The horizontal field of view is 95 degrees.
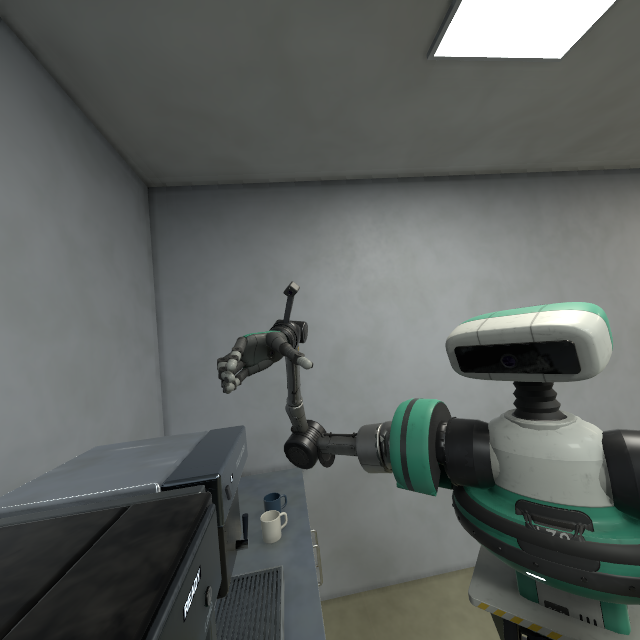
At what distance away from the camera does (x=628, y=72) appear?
1394 mm

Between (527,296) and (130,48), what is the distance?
2.60 meters

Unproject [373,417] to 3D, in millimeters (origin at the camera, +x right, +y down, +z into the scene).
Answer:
(355, 647, 1923)

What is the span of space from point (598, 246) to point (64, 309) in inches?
132.23

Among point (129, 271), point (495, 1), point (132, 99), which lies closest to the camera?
point (495, 1)

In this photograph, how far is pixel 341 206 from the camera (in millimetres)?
2029

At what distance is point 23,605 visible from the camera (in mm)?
315

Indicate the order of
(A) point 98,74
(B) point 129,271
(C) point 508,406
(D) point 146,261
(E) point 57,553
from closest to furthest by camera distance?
(E) point 57,553
(A) point 98,74
(B) point 129,271
(D) point 146,261
(C) point 508,406

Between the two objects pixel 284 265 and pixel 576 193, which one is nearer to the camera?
pixel 284 265

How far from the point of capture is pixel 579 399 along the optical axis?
6.936 ft

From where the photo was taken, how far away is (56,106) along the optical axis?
44.10 inches

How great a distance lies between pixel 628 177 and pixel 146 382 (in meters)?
3.84

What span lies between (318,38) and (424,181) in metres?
1.30

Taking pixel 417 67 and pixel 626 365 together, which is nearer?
pixel 417 67

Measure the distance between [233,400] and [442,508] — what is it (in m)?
1.55

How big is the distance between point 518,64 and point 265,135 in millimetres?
1206

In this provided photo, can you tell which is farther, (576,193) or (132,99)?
(576,193)

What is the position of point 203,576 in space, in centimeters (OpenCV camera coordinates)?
(-16.4, 36.1, 40.8)

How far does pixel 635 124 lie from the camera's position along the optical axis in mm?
1796

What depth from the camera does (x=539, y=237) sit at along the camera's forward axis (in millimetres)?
2196

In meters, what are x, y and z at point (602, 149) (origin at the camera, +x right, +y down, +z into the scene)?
(1.981, -1.196, 2.033)

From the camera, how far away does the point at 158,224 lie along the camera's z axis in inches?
73.61

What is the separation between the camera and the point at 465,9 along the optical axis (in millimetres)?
1011
